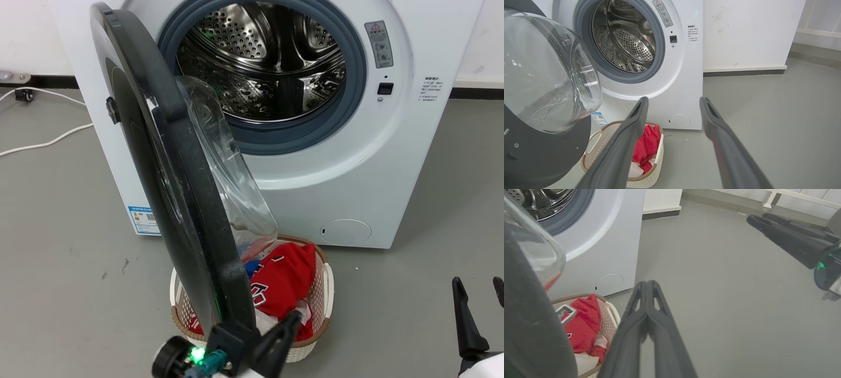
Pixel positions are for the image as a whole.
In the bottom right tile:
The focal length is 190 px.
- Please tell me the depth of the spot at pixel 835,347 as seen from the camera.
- ~800 mm
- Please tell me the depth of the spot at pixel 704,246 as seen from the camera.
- ~1165 mm
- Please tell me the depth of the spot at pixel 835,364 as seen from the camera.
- ~741 mm
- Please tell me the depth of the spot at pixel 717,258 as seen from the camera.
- ~1099 mm
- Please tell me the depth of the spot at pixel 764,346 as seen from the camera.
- ~738 mm
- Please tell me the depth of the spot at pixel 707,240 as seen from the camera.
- ~1227 mm
